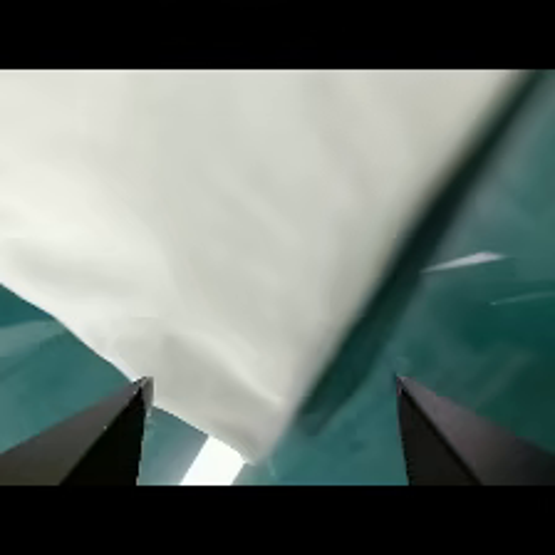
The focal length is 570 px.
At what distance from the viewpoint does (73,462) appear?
0.384ft

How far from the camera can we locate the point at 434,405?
0.469 ft

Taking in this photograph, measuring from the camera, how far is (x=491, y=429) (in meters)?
0.126

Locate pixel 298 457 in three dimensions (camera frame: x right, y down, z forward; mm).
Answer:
(28, 72, 273)

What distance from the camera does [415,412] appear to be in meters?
0.148

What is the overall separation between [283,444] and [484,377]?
4.04 inches

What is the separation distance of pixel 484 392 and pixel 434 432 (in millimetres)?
92

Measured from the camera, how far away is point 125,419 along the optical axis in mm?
143

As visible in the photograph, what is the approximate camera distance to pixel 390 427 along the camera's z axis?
24.1 cm

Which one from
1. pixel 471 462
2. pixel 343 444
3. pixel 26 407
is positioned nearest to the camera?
pixel 471 462

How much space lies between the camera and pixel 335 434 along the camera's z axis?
25.8 cm

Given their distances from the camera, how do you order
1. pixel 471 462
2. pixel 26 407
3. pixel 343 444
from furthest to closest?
pixel 26 407, pixel 343 444, pixel 471 462

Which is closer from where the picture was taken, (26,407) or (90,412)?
(90,412)

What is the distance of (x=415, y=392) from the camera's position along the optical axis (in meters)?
0.153

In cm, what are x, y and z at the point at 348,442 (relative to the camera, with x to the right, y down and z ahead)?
(4.8, 6.0, 25.5)

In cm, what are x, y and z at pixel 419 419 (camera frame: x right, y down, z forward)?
(4.6, 2.9, 14.5)

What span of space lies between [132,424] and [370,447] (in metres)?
0.135

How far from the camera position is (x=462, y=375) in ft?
0.715

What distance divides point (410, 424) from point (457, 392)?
0.247 feet

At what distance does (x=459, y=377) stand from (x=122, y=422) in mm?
137

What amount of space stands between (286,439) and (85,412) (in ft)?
0.496

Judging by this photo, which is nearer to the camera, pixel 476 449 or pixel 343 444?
pixel 476 449
